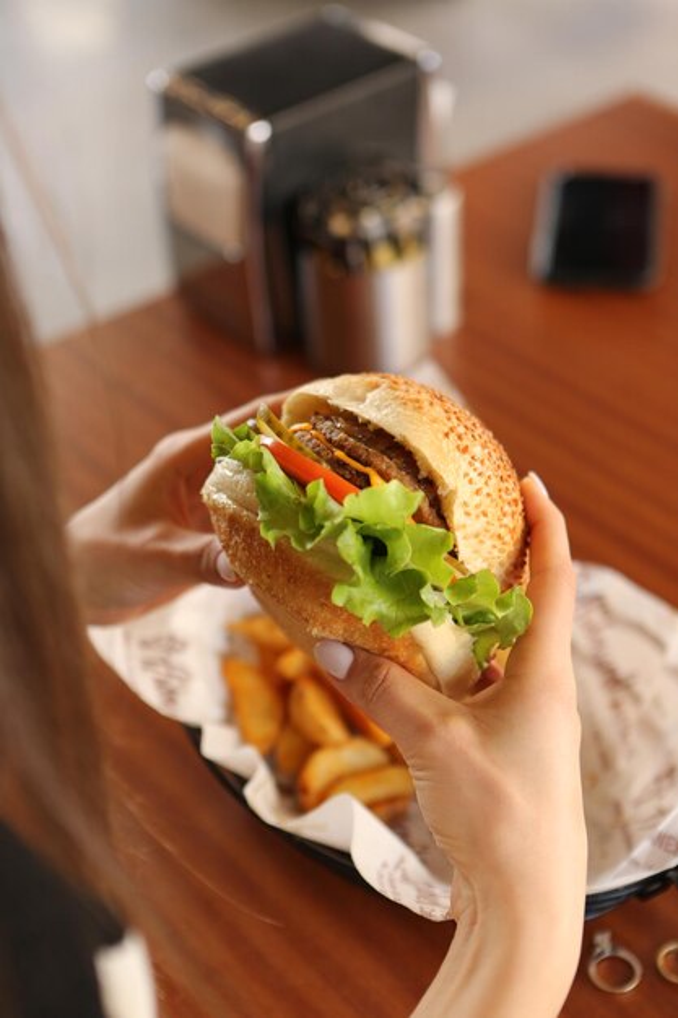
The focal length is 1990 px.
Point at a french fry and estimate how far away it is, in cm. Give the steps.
Position in the image: (254, 703)
Endpoints: (234, 657), (272, 748)
Span in the image = √((272 - 234)² + (748 - 657)²) = 99 px
Actual span ≈ 3.3 cm
Depth = focal length × actual span / span in the image = 1990 × 3.3 / 99 = 66.3 cm
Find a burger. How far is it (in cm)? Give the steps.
Position in the image: (376, 524)
Endpoints: (217, 420), (525, 628)
Span in the image = √((525 - 217)² + (628 - 420)²) = 372 px
Actual span ≈ 11.6 cm
Depth = focal length × actual span / span in the image = 1990 × 11.6 / 372 = 62.1 cm
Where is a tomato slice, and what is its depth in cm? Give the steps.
Position in the image: (308, 469)
Endpoints: (260, 441), (356, 493)
Span in the image = √((356 - 260)² + (493 - 441)²) = 109 px
Actual span ≈ 3.4 cm
Depth = focal length × actual span / span in the image = 1990 × 3.4 / 109 = 62.1 cm
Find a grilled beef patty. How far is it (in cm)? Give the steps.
Position in the image: (373, 457)
Endpoints: (311, 418), (446, 524)
Span in the image = √((446 - 311)² + (524 - 418)²) = 172 px
Actual span ≈ 5.5 cm
Depth = focal length × actual span / span in the image = 1990 × 5.5 / 172 = 63.6 cm
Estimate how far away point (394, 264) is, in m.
0.868
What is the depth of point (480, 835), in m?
0.570
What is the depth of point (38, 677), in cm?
48.6
